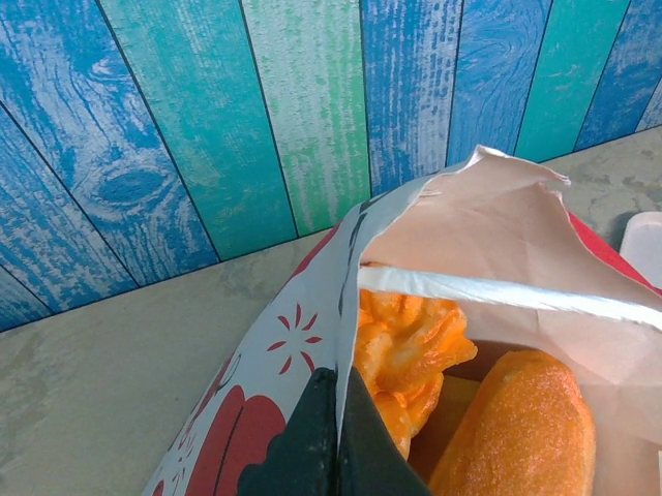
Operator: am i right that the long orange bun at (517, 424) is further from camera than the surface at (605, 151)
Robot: no
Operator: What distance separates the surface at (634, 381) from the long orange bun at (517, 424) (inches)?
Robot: 2 in
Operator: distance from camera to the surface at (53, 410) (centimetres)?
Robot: 36 cm
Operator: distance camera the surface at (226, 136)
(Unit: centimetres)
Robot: 37 cm
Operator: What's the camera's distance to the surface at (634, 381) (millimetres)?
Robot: 169 mm
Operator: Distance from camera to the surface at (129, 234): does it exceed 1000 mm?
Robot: no
